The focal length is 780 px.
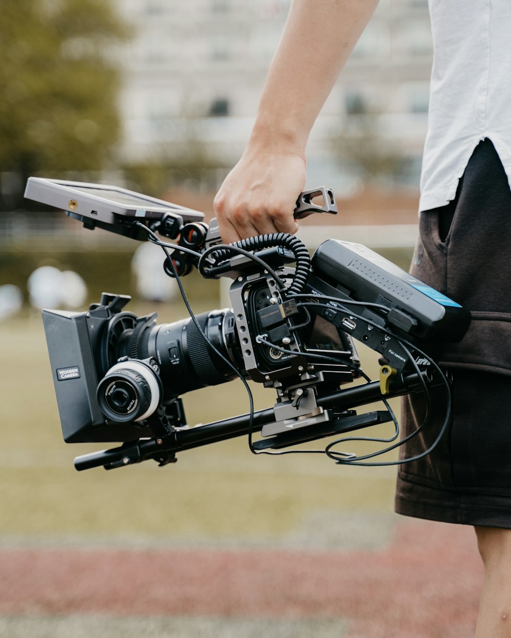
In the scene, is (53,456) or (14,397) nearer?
(53,456)

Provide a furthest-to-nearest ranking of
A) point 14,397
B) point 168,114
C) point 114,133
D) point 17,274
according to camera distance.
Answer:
1. point 168,114
2. point 114,133
3. point 17,274
4. point 14,397

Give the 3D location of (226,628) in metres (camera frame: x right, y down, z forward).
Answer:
(-0.09, 0.93, 2.34)

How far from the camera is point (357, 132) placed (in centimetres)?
3322

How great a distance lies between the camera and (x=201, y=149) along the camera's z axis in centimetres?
3284

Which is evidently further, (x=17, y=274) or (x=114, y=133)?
(x=114, y=133)

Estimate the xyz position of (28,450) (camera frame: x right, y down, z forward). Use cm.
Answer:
(-155, 90, 532)

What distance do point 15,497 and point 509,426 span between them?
345 cm

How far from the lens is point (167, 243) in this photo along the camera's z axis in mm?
1403

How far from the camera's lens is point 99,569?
9.33ft

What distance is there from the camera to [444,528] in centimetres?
337

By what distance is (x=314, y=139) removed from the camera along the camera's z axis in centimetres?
3516

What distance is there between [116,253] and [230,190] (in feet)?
69.6

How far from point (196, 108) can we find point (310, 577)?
33616 millimetres

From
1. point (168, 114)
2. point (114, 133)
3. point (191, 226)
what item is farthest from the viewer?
point (168, 114)

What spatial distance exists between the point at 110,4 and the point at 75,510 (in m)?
27.1

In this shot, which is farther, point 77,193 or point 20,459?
point 20,459

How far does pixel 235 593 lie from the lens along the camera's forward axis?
2.63 metres

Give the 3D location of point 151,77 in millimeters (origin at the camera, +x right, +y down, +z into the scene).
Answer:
(-5265, -12251, 39375)

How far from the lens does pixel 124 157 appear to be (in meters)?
31.6

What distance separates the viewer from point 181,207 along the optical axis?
1.54 meters

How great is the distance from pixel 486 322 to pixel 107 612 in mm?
1807

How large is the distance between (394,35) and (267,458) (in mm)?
37103
